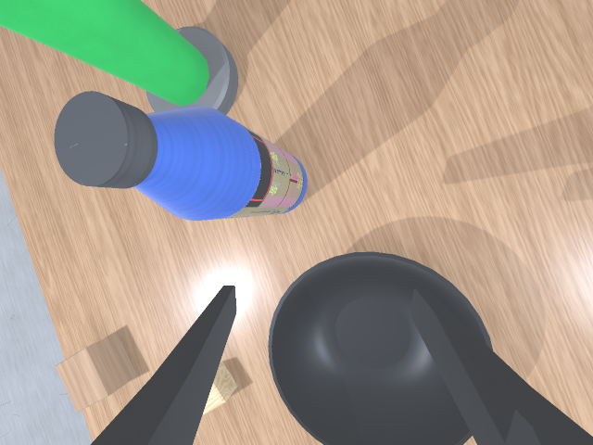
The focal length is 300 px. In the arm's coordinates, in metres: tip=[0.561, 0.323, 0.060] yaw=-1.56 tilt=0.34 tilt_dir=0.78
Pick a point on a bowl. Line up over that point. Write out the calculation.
Bowl: pixel (366, 353)
Going straight down, the gripper lands at: (344, 263)
Gap right in the image ≈ 0.017 m
Gap up in the image ≈ -0.083 m
Image right, in the arm's axes = (cos(yaw), sin(yaw)) = (cos(-1.56), sin(-1.56)) = (0.011, -1.000)
Image up, in the arm's axes = (-sin(yaw), cos(yaw)) = (1.000, 0.011)
Move = gap right · image right + gap up · image up = 0.017 · (0.011, -1.000) + (-0.083) · (1.000, 0.011) = (-0.083, -0.018) m
Target = tip + move = (0.561, 0.323) + (-0.083, -0.018) = (0.478, 0.305) m
Length of the move = √((-0.083)² + (-0.018)²) = 0.085 m
Lined up before moving (within 0.02 m)? 0.085 ≥ 0.02, so no
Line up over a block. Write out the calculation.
Block: pixel (220, 388)
Going straight down, the gripper lands at: (344, 263)
Gap right in the image ≈ -0.111 m
Gap up in the image ≈ -0.126 m
Image right, in the arm's axes = (cos(yaw), sin(yaw)) = (cos(-1.56), sin(-1.56)) = (0.011, -1.000)
Image up, in the arm's axes = (-sin(yaw), cos(yaw)) = (1.000, 0.011)
Move = gap right · image right + gap up · image up = -0.111 · (0.011, -1.000) + (-0.126) · (1.000, 0.011) = (-0.127, 0.110) m
Target = tip + move = (0.561, 0.323) + (-0.127, 0.110) = (0.434, 0.433) m
Length of the move = √((-0.127)² + 0.110²) = 0.168 m
Lined up before moving (within 0.02 m)? 0.168 ≥ 0.02, so no
